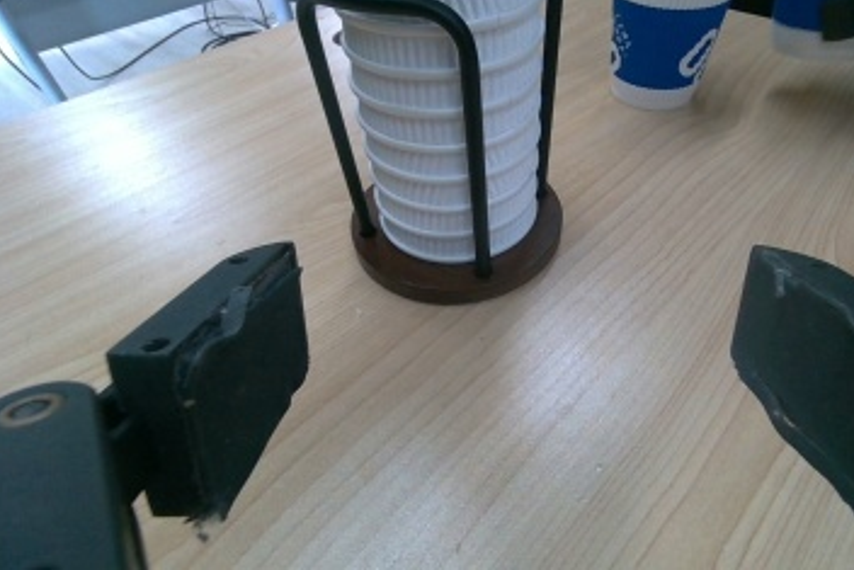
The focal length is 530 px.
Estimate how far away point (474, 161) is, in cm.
19.5
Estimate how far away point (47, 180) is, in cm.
32.0
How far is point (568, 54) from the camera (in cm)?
42.2
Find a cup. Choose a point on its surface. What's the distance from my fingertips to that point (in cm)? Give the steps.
Where the fingertips would meet: pixel (534, 288), depth ~ 11.2 cm
Cup: pixel (668, 18), depth ~ 30.9 cm
Ahead = object depth - fingertip depth = 30.9 - 11.2 = 19.7 cm
Right of the fingertips ~ 9.7 cm
Down from the fingertips ~ -15.6 cm
Straight-line distance = sqrt(ahead**2 + right**2 + down**2) = sqrt(19.7**2 + 9.7**2 + (-15.6)**2) = 26.9 cm
